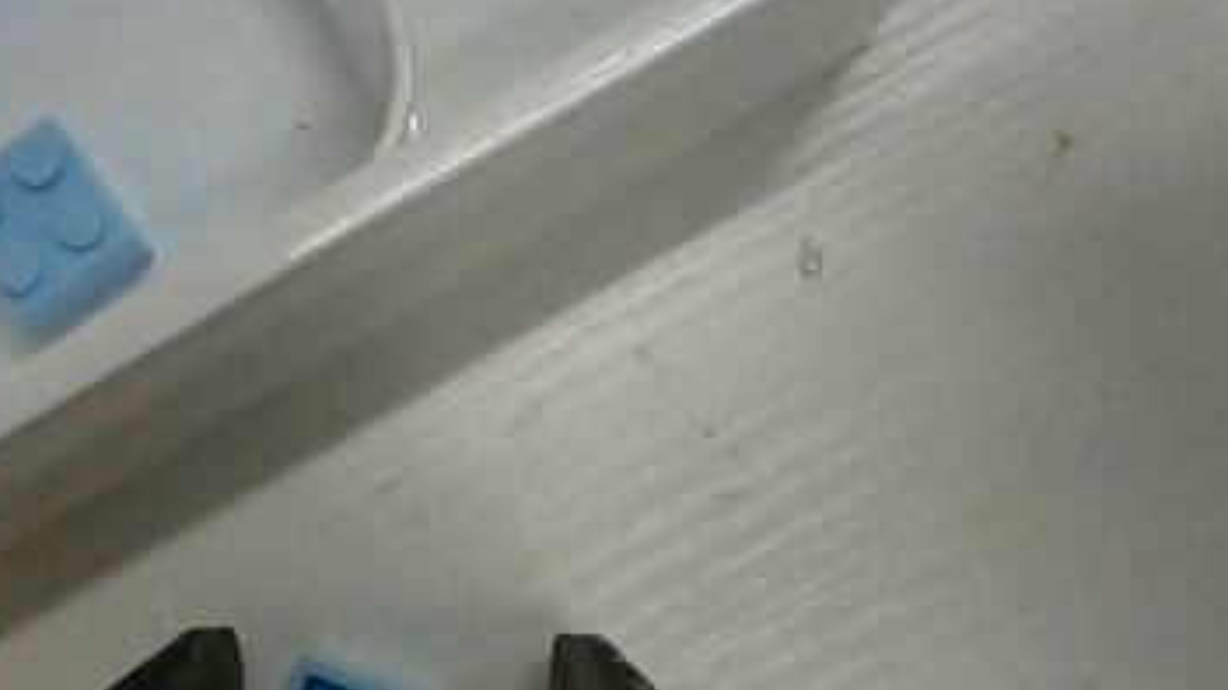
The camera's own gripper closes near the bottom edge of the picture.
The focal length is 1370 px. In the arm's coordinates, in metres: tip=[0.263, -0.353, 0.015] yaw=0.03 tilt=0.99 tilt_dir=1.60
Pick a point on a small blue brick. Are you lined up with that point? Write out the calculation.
Small blue brick: at (50, 246)
Going straight down, the gripper lands at: (414, 662)
Error right in the picture ≈ -0.037 m
Error up in the picture ≈ 0.043 m
Picture right, in the arm's axes = (cos(yaw), sin(yaw)) = (cos(0.03), sin(0.03)) = (1.000, 0.030)
Picture up, in the arm's axes = (-sin(yaw), cos(yaw)) = (-0.030, 1.000)
Move = error right × picture right + error up × picture up = -0.037 × (1.000, 0.030) + 0.043 × (-0.030, 1.000) = (-0.038, 0.042) m
Target = tip + move = (0.263, -0.353) + (-0.038, 0.042) = (0.225, -0.311) m
Length of the move = √((-0.038)² + 0.042²) = 0.057 m
Lined up (within 0.02 m)? 0.057 ≥ 0.02, so no
